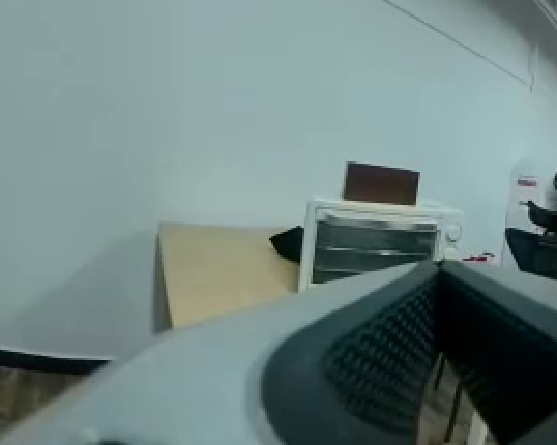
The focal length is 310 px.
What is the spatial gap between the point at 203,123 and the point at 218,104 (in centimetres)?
10.4

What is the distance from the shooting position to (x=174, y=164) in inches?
56.94

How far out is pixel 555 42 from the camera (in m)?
2.222

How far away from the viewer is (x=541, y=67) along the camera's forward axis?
2.198m

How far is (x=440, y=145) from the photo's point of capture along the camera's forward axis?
1931mm

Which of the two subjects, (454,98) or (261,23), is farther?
(454,98)

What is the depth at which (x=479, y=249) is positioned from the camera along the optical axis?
7.620 feet

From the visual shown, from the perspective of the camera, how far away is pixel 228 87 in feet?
4.674

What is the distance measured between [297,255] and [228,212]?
49.5 centimetres

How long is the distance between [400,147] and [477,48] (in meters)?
1.177

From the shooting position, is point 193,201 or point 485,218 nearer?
point 193,201

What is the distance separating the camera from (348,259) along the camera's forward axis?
84.9cm

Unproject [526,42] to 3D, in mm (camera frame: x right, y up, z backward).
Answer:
(2357, 1715, -2044)

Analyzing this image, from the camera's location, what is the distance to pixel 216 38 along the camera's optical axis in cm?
134.5

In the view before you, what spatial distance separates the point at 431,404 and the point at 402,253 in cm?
107.2

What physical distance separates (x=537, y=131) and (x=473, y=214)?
1.368 metres

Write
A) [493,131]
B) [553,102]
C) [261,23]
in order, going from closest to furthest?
[261,23], [493,131], [553,102]

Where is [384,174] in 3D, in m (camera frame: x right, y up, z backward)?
(0.273, 0.119, -0.811)

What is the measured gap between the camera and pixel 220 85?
4.638 feet

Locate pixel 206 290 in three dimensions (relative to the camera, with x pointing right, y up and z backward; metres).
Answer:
(-0.185, -0.173, -0.887)

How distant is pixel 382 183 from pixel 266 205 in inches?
34.29

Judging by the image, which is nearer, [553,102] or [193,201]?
[193,201]

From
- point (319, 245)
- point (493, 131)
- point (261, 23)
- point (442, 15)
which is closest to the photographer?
point (319, 245)
